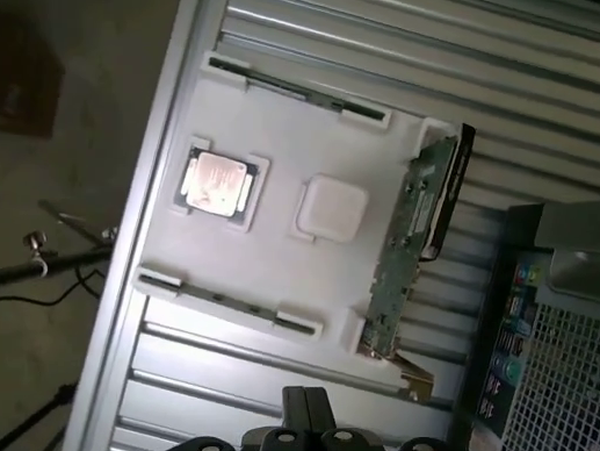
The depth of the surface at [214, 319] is 36.2 centimetres.
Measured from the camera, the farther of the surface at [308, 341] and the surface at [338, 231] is the surface at [308, 341].
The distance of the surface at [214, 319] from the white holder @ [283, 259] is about 7.4 centimetres.
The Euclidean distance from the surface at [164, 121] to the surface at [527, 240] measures 28.3 centimetres.
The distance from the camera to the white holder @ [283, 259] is 35.5 centimetres.
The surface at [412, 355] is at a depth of 37.2 centimetres.
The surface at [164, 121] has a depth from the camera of 35.7 centimetres.
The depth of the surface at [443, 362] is 37.2 centimetres.
